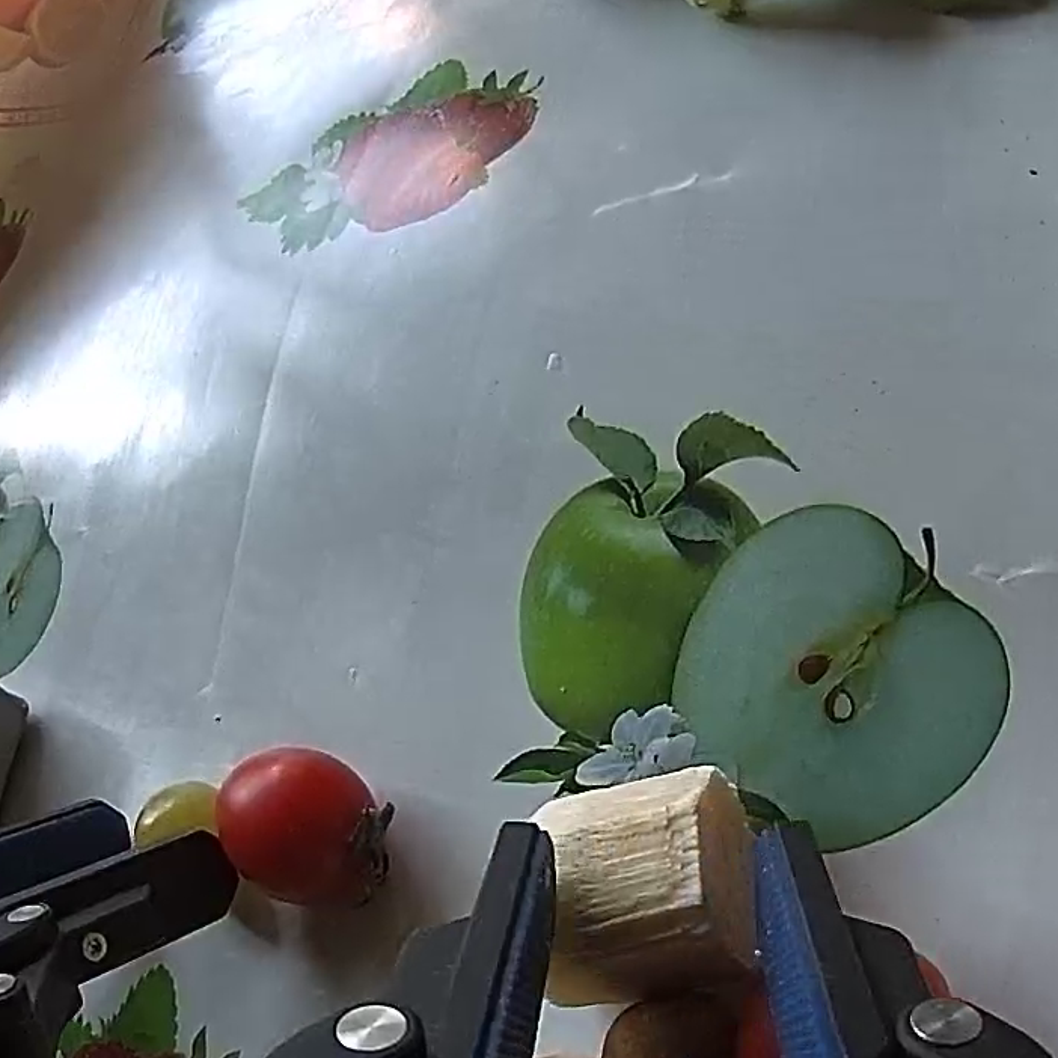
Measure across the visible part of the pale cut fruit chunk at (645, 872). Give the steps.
Real span ≈ 3.1 cm
Opposite edges: (639, 781), (653, 992)
Span in the image = √((653 − 639)² + (992 − 781)²) = 211 px
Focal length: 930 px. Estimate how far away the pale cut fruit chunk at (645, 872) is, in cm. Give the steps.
Depth = focal length × real span / span in the image = 930 × 3.1 / 211 = 13.7 cm
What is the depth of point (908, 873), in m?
0.139
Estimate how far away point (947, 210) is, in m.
0.184
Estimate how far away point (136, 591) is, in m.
0.223
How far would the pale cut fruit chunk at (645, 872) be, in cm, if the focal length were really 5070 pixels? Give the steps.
Depth = focal length × real span / span in the image = 5070 × 3.1 / 211 = 74.5 cm
